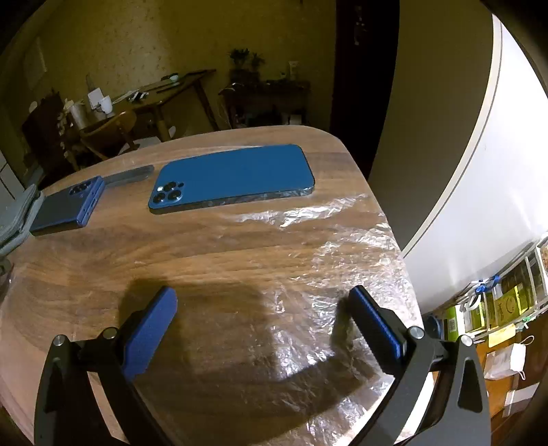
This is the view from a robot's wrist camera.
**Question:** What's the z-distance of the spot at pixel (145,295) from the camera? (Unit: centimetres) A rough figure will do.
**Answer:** 13cm

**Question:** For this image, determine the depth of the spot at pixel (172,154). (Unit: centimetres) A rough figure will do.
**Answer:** 23cm

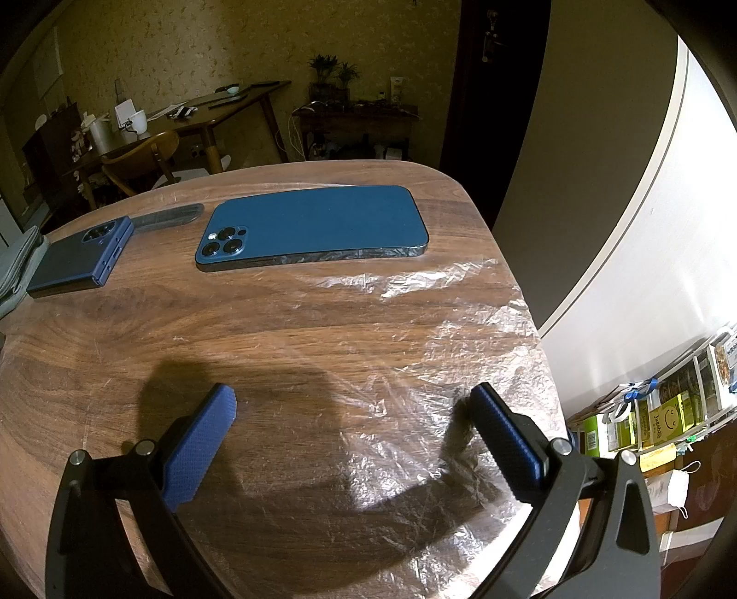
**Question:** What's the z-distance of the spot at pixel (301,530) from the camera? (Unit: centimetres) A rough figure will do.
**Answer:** 9cm

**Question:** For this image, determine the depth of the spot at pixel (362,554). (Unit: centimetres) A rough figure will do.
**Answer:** 8cm

